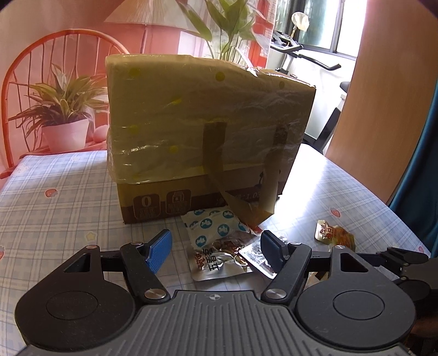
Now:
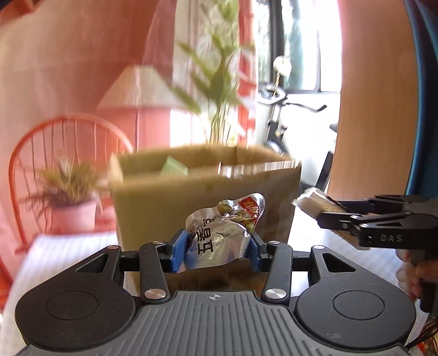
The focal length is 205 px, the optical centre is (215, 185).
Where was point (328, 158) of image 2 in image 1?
[334, 115]
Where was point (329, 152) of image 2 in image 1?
[336, 108]
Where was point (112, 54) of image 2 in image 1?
out of view
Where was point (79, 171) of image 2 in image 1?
[75, 86]
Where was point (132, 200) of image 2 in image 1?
[131, 76]
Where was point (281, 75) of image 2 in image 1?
[297, 29]
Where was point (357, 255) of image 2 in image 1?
[356, 208]
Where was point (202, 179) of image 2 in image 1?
[213, 66]
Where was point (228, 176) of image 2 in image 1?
[242, 70]
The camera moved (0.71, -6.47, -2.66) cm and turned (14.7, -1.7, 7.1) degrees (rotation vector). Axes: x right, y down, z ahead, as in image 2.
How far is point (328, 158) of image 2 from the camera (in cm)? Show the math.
Same point in image 1: (334, 115)
Lens distortion: too large to triangulate
Estimated depth ≈ 103.9 cm
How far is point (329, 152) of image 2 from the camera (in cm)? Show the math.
Same point in image 1: (336, 108)
Lens distortion: too large to triangulate
Estimated depth ≈ 101.0 cm
